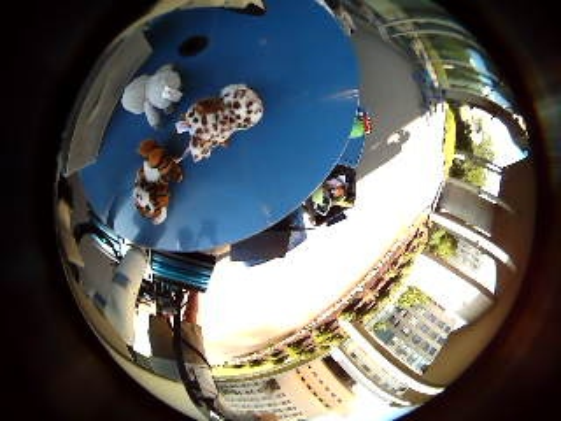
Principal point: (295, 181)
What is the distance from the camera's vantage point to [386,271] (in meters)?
4.274

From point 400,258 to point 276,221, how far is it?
6863 mm

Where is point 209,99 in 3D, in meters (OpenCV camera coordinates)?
(-0.140, -0.158, 0.165)

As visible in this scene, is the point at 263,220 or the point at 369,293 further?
the point at 369,293

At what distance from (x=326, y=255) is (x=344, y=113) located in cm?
210.6

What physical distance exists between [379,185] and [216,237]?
2.594 meters

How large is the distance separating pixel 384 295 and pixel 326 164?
702.7cm

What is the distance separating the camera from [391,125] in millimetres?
1774

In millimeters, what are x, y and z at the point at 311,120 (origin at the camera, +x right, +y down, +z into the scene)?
(49, -203, 332)

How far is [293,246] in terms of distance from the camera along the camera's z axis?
0.870m

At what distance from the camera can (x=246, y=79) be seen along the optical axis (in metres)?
0.227

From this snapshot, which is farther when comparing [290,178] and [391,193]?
[391,193]

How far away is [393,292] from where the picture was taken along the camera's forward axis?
3.952 m

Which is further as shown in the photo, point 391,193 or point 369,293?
point 369,293

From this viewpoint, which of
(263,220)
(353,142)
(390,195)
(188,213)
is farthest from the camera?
(390,195)

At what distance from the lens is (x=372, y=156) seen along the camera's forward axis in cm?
172.9

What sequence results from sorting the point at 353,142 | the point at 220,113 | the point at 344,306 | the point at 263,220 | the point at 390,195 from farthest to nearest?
the point at 344,306, the point at 390,195, the point at 353,142, the point at 263,220, the point at 220,113

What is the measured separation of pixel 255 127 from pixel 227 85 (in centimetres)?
11.9

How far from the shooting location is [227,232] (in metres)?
0.328

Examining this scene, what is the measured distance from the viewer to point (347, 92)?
347 mm

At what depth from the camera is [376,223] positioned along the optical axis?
8.422 feet

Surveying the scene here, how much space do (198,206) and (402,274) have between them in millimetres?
7278

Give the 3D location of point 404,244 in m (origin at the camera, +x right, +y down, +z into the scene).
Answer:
(4.832, 2.212, 4.431)
